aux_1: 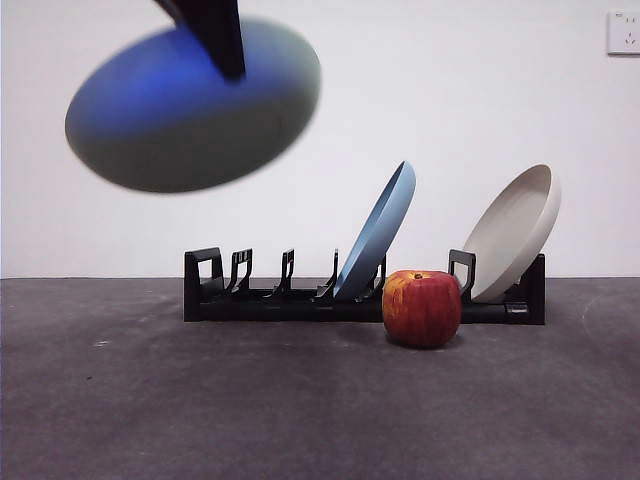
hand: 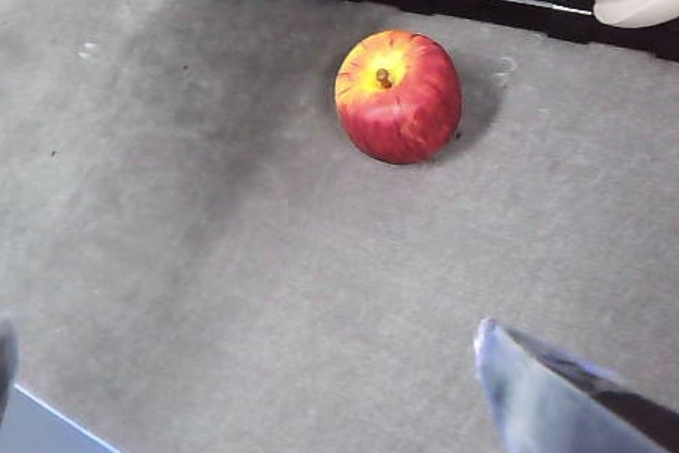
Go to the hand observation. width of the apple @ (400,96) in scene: 2.7 inches
